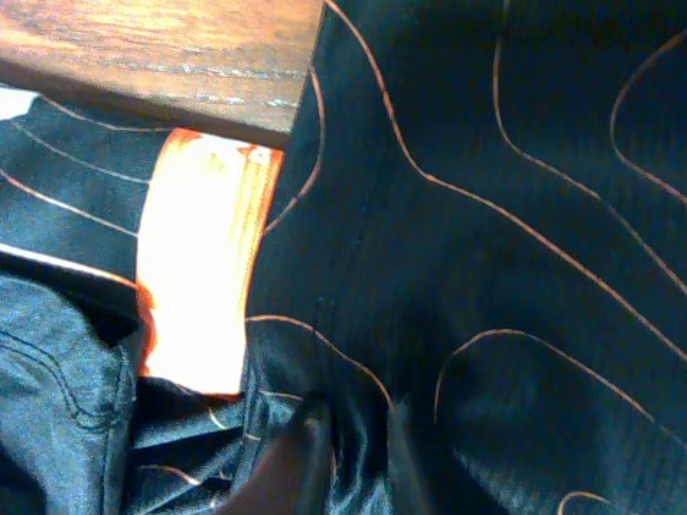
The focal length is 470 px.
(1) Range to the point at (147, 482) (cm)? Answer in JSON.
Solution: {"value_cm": 10.8}
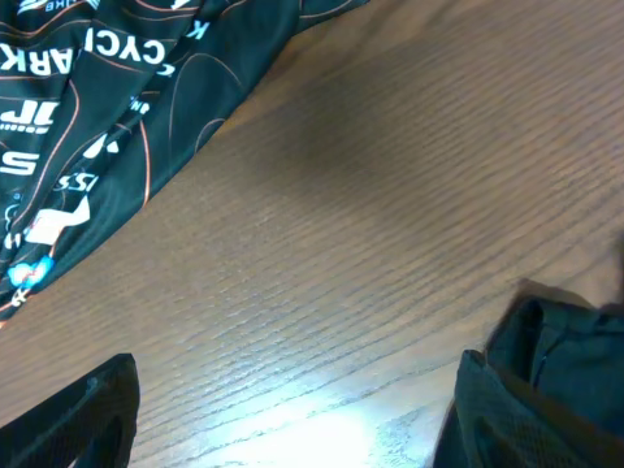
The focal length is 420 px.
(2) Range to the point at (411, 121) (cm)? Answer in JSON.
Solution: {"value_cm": 23.0}
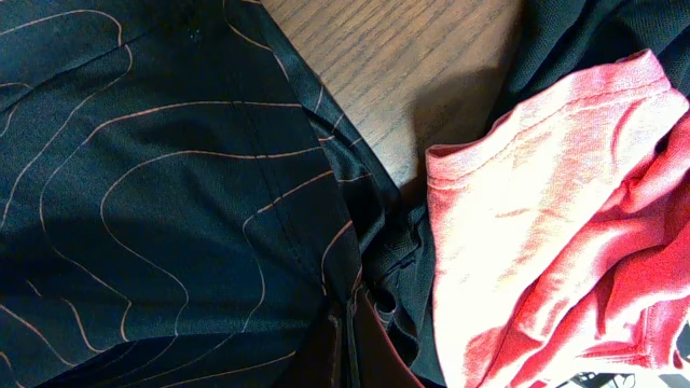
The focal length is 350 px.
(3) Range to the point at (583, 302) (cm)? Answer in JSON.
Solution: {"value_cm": 22.9}
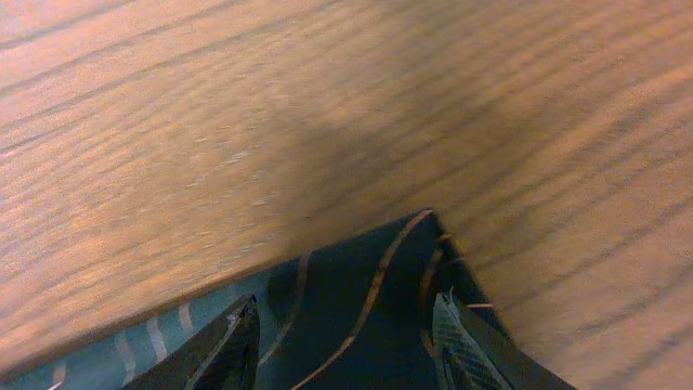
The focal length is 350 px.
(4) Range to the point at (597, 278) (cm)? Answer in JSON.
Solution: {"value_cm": 9.4}
